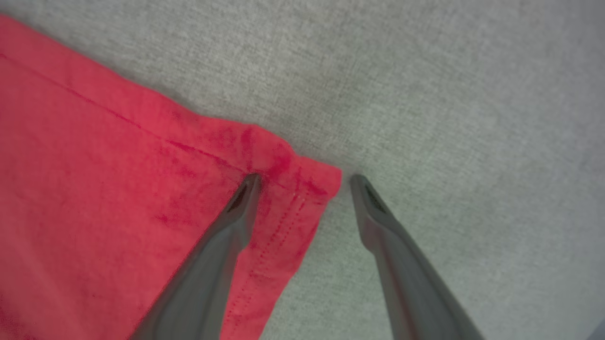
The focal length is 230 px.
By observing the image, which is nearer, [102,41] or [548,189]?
[102,41]

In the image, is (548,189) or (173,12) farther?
(548,189)

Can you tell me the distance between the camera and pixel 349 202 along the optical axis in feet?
0.334

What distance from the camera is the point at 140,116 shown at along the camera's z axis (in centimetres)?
8.4

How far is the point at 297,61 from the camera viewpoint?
8.5 cm

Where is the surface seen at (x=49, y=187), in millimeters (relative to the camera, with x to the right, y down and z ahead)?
(-99, 9, 87)

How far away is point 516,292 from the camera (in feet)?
0.425

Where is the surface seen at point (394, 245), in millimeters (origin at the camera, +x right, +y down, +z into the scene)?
(29, 24, 70)

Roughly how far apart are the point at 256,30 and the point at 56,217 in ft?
0.358

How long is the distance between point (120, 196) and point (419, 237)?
133mm

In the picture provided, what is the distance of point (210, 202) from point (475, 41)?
0.416ft

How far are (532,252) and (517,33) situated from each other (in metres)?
0.115

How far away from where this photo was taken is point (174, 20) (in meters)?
0.078

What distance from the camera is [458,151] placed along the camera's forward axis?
101 millimetres

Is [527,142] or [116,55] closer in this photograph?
[116,55]

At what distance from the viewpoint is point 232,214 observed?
0.081 metres

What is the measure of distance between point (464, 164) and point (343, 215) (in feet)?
0.195

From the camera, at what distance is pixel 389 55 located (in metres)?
0.088

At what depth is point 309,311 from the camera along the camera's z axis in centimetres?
11.6

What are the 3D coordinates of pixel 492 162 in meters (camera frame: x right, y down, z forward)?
(0.089, -0.002, 0.104)

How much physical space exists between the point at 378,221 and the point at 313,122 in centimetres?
4.4
